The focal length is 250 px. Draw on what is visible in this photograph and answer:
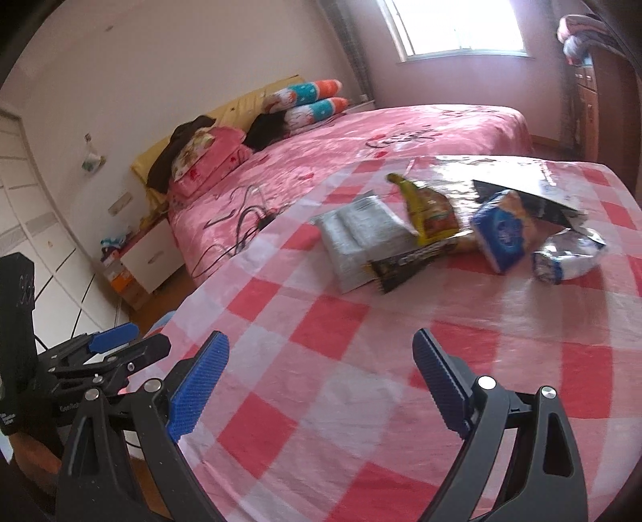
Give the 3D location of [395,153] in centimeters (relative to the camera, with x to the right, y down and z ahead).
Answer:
(22.7, -35.9, 71.4)

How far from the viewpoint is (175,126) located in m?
1.638

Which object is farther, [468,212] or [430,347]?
[468,212]

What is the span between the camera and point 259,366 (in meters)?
0.201

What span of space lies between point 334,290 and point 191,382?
0.586 feet

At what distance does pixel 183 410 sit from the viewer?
0.206ft

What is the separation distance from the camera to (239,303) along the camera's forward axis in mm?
278

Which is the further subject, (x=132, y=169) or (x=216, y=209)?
(x=132, y=169)

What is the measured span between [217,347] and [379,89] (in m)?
3.200

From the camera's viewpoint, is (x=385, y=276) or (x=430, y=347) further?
(x=385, y=276)

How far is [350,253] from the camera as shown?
0.804 feet

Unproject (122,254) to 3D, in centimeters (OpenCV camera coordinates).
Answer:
(-155.1, -8.3, 142.3)

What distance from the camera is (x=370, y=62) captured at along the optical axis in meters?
2.153

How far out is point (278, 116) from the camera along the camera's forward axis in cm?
185.2

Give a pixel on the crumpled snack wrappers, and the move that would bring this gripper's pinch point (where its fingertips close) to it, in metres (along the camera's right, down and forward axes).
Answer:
(433, 224), offset (0.095, -0.072, 0.072)

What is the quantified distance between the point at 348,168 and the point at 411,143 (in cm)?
42.3

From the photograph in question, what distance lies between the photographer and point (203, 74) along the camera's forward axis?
1.571 meters

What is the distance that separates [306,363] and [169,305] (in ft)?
5.587
